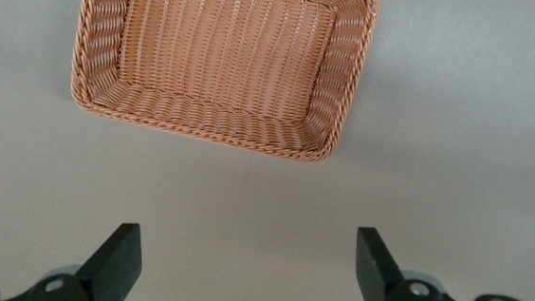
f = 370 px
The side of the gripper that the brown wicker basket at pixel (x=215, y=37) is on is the left.
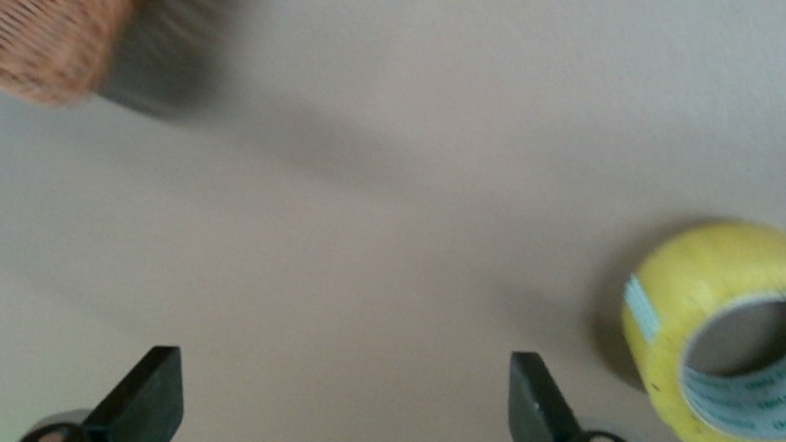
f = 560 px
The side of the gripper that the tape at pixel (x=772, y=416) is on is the right.
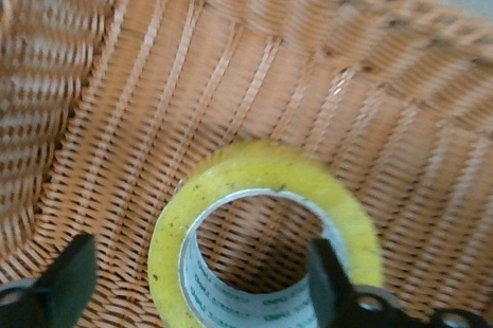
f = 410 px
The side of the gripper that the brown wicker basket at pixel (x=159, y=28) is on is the left.
